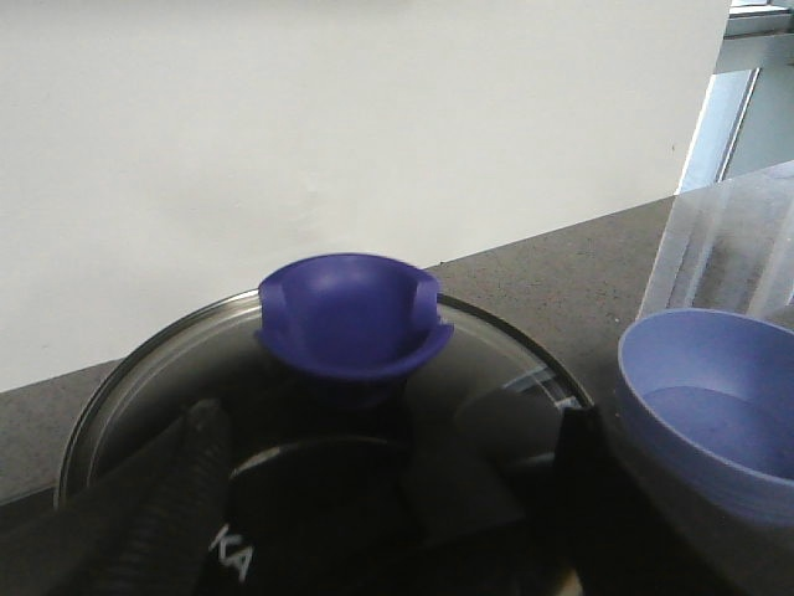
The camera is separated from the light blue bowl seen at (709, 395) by 16.3 in.
